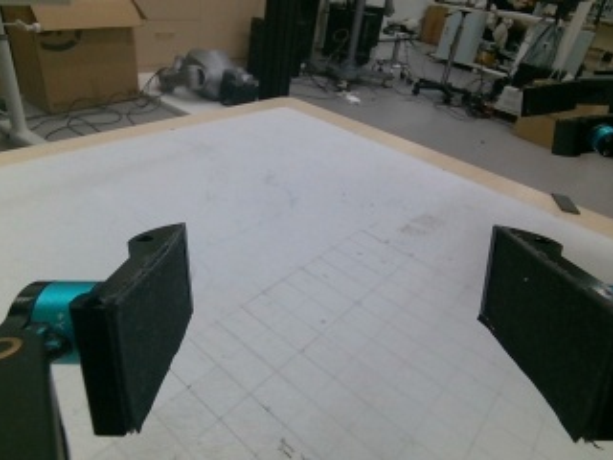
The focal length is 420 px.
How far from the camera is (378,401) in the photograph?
21.5 cm

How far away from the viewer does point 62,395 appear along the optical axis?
0.19 meters

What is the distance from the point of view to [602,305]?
0.07 meters

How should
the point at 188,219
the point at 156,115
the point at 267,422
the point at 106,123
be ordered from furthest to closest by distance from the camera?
the point at 156,115 → the point at 106,123 → the point at 188,219 → the point at 267,422

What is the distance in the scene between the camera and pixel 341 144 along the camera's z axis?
51.1cm

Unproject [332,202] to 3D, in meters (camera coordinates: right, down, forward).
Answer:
(0.024, -0.026, 0.386)

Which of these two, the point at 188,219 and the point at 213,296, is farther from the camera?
the point at 188,219

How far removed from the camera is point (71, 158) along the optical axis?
0.38 m

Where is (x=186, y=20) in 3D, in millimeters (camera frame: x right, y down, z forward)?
(-815, -1426, 2795)

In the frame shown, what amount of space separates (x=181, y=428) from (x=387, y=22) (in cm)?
433.5

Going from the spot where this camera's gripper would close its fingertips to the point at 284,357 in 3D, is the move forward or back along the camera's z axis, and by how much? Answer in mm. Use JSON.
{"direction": "forward", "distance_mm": 116}

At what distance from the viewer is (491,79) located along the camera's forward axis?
3.66m

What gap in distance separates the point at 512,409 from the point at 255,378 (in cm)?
13.9

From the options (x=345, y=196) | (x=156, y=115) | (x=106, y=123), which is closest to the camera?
(x=345, y=196)

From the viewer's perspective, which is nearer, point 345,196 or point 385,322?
point 385,322

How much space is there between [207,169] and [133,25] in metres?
2.15

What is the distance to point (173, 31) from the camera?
2.76m

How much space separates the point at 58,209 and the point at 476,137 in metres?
2.84

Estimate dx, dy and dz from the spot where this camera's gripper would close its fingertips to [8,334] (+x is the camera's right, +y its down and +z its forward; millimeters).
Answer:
(-56, 10, -47)

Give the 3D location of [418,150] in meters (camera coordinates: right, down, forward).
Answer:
(0.149, -0.106, 0.559)

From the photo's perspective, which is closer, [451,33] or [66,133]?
[66,133]

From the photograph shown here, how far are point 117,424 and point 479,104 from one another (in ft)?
11.66

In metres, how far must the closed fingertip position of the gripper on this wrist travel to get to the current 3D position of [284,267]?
0.18

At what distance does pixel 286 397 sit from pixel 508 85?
3.49m

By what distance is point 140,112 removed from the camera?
2.25 metres

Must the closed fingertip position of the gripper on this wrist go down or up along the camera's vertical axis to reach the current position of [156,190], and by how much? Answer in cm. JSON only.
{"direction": "up", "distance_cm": 4.2}

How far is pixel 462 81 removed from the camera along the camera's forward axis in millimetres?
3644
